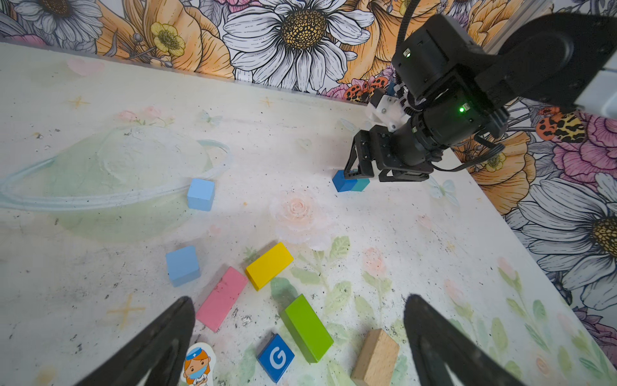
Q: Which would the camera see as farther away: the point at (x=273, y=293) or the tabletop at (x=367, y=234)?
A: the tabletop at (x=367, y=234)
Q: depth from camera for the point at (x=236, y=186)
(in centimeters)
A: approx. 35.6cm
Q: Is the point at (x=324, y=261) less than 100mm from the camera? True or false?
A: false
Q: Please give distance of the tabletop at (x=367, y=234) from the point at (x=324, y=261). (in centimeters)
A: approx. 10.4cm
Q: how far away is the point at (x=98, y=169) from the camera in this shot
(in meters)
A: approx. 0.300m
